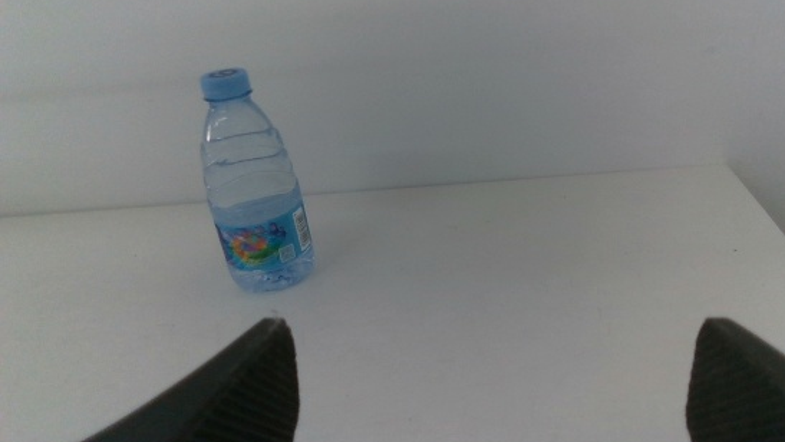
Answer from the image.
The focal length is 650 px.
Checking: how far is the bottle located at (250,178) from my camera right now (centimeters)? Digits only.
47.3
Does the bottle located at (250,178) measure less than 4.3 centimetres from side to side? Yes or no?
No
I'm curious how long the bottle located at (250,178) is. Give it in centimeters. Digits only.
16.8
